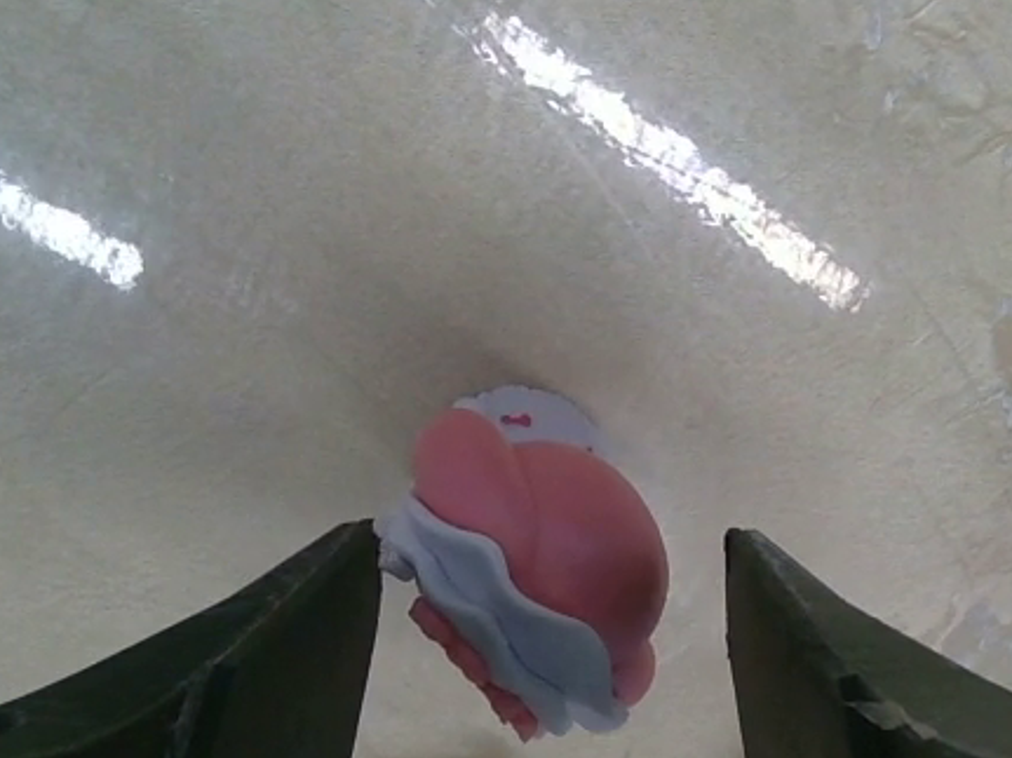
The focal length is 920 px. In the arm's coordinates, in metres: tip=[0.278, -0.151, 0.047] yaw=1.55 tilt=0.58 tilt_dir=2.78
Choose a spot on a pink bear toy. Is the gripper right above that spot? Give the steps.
Pink bear toy: at (529, 545)
Going straight down, the gripper lands at: (549, 550)
Gap right in the picture ≈ -0.005 m
Gap up in the picture ≈ 0.009 m
Picture right, in the arm's axes = (cos(yaw), sin(yaw)) = (cos(1.55), sin(1.55)) = (0.021, 1.000)
Picture up, in the arm's axes = (-sin(yaw), cos(yaw)) = (-1.000, 0.021)
Move = gap right * picture right + gap up * picture up = -0.005 * (0.021, 1.000) + 0.009 * (-1.000, 0.021) = (-0.009, -0.005) m
Goal = tip + move = (0.278, -0.151) + (-0.009, -0.005) = (0.269, -0.156) m
Length of the move = sqrt((-0.009)^2 + (-0.005)^2) = 0.010 m
Lined up (within 0.02 m)? 0.010 < 0.02, so yes
